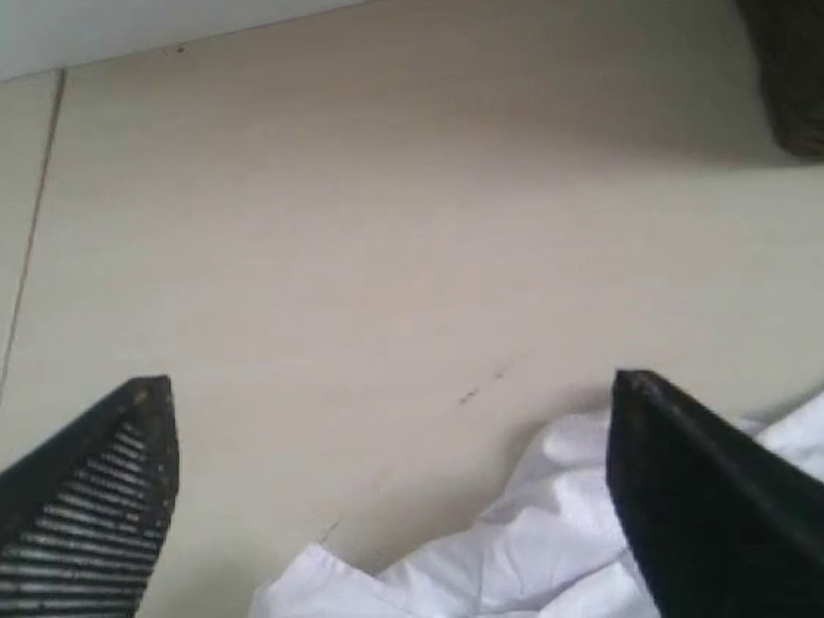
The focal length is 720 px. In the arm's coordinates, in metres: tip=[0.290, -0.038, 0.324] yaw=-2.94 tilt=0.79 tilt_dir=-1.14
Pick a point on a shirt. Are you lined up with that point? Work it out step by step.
Shirt: at (549, 552)
Where the gripper would land, going straight down: (513, 509)
Offset right in the picture: about 0.018 m
Offset up in the picture: about -0.022 m
Picture right, in the arm's axes = (cos(yaw), sin(yaw)) = (cos(-2.94), sin(-2.94)) = (-0.980, -0.200)
Picture up, in the arm's axes = (-sin(yaw), cos(yaw)) = (0.200, -0.980)
Move = offset right * picture right + offset up * picture up = 0.018 * (-0.980, -0.200) + (-0.022) * (0.200, -0.980) = (-0.022, 0.018) m
Goal = tip + move = (0.290, -0.038) + (-0.022, 0.018) = (0.268, -0.020) m
Length of the move = sqrt((-0.022)^2 + 0.018^2) = 0.028 m
Lined up (within 0.02 m)? 0.028 >= 0.02, so no
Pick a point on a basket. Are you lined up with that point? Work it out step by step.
Basket: at (799, 31)
Where the gripper would land, going straight down: (513, 509)
Offset right in the picture: about 0.190 m
Offset up in the picture: about 0.268 m
Picture right, in the arm's axes = (cos(yaw), sin(yaw)) = (cos(-2.94), sin(-2.94)) = (-0.980, -0.200)
Picture up, in the arm's axes = (-sin(yaw), cos(yaw)) = (0.200, -0.980)
Move = offset right * picture right + offset up * picture up = 0.190 * (-0.980, -0.200) + 0.268 * (0.200, -0.980) = (-0.133, -0.301) m
Goal = tip + move = (0.290, -0.038) + (-0.133, -0.301) = (0.157, -0.339) m
Length of the move = sqrt((-0.133)^2 + (-0.301)^2) = 0.329 m
Lined up (within 0.02 m)? 0.329 >= 0.02, so no
